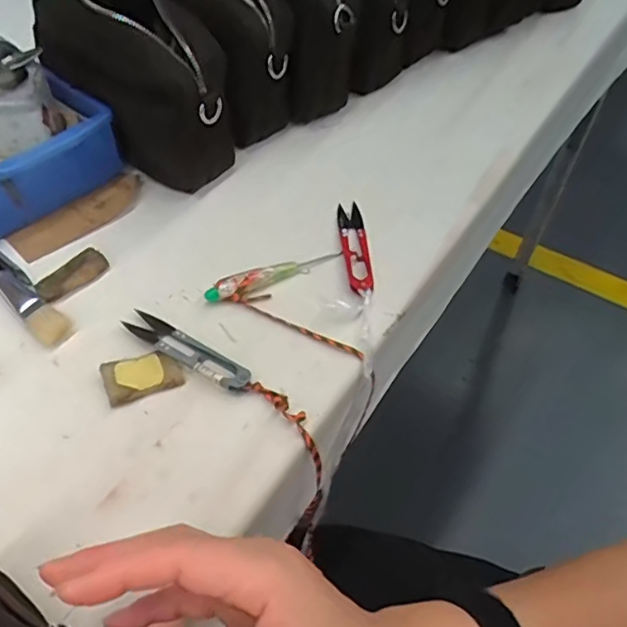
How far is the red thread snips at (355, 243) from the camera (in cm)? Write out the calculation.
Opposite edges: (353, 201), (368, 293)
Physical size ≈ 7.1 cm
Apparent size = √((368 - 353)² + (293 - 201)²) = 93 px
Focal length ≈ 590 px
Depth = focal length × physical size / apparent size = 590 × 7.1 / 93 = 45.0 cm
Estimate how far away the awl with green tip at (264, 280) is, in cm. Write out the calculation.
Opposite edges: (204, 292), (340, 255)
Physical size ≈ 10.5 cm
Apparent size = √((340 - 204)² + (292 - 255)²) = 141 px
Depth = focal length × physical size / apparent size = 590 × 10.5 / 141 = 43.9 cm
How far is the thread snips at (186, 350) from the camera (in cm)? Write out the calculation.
Opposite edges: (122, 321), (243, 389)
Physical size ≈ 9.2 cm
Apparent size = √((243 - 122)² + (389 - 321)²) = 139 px
Depth = focal length × physical size / apparent size = 590 × 9.2 / 139 = 39.1 cm
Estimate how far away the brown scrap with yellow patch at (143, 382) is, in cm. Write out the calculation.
Opposite edges: (104, 390), (181, 367)
Physical size ≈ 5.2 cm
Apparent size = √((181 - 104)² + (390 - 367)²) = 80 px
Depth = focal length × physical size / apparent size = 590 × 5.2 / 80 = 38.4 cm
